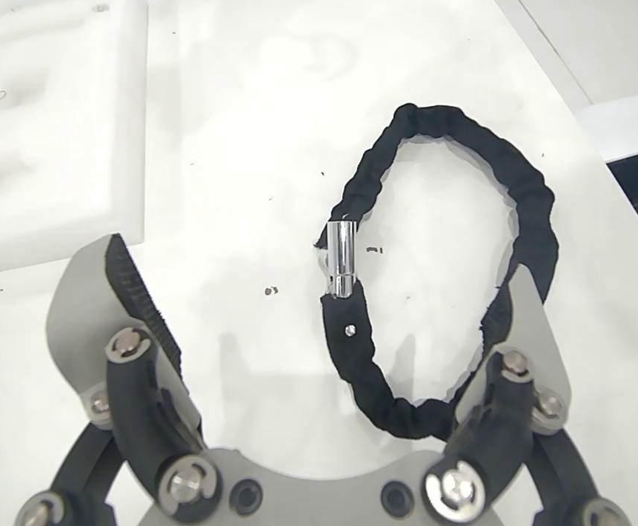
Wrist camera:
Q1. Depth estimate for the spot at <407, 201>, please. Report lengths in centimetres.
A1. 27.4 cm

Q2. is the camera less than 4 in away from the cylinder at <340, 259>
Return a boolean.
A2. False

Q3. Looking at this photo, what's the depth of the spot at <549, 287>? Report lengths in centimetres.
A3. 22.6 cm

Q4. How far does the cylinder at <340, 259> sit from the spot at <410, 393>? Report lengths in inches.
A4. 3.8 in

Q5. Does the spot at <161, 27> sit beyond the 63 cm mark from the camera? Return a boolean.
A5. False

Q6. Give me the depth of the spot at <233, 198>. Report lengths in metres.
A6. 0.283 m

